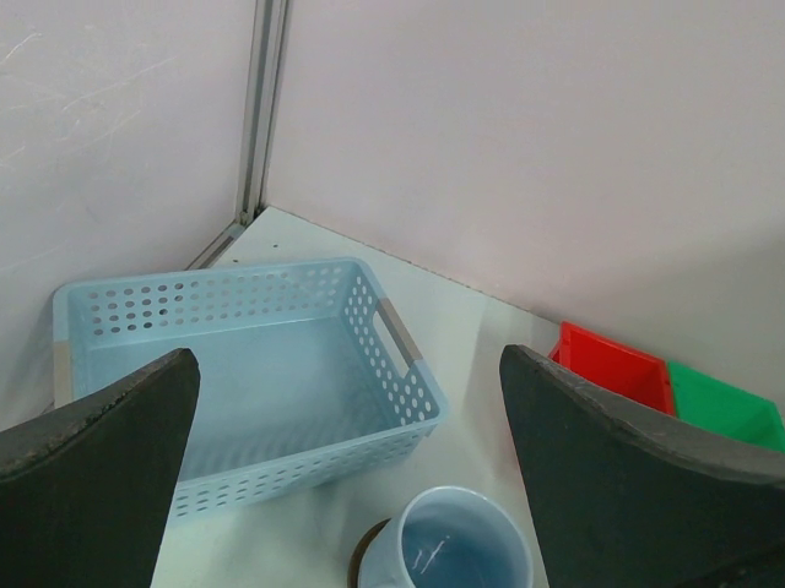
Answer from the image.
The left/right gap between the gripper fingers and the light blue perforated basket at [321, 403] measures 3.0 centimeters to the left.
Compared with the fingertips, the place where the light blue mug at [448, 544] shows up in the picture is lower.
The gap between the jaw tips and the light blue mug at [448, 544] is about 32.1 centimeters.
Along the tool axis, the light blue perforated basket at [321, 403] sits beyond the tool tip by 17.7 centimeters.
